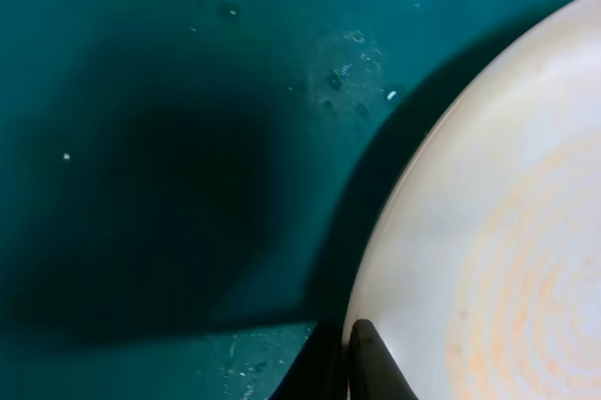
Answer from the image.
Operator: Hey, is the white plate at pixel (x=520, y=295) within 8cm of your fingertips right now? (Y/N)
Robot: Y.
